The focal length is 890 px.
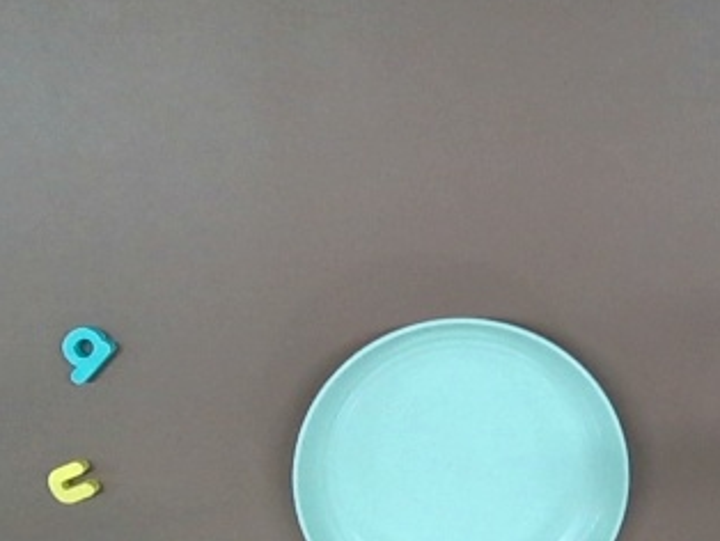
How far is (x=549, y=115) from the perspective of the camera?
1.664 feet

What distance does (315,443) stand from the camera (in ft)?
1.742

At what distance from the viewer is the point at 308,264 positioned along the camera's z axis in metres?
0.534

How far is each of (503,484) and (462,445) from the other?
3.6cm

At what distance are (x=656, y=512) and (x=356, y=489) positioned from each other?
0.619ft

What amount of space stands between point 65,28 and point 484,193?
9.72 inches

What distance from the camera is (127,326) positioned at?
551mm

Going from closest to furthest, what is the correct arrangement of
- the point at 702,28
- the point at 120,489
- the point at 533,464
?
the point at 702,28 → the point at 533,464 → the point at 120,489

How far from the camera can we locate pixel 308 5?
51.7 centimetres

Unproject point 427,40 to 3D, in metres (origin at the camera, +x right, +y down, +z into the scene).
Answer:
(0.040, -0.128, 0.511)

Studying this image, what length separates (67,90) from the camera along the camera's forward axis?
0.539 m

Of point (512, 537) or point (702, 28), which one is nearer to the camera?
point (702, 28)

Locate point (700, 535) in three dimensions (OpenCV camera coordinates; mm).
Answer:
(215, 167, 524)

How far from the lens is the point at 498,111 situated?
0.511 metres

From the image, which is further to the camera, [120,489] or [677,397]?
[120,489]

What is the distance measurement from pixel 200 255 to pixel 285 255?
0.049 meters

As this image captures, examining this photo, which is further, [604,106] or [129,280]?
[129,280]

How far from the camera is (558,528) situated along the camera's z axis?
528 millimetres

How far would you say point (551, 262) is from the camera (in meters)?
0.517

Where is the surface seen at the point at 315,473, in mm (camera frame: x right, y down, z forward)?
(-26, 122, 535)

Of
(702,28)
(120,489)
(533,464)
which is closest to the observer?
(702,28)

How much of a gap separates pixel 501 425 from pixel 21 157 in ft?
1.029

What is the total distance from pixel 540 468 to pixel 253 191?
0.236 metres
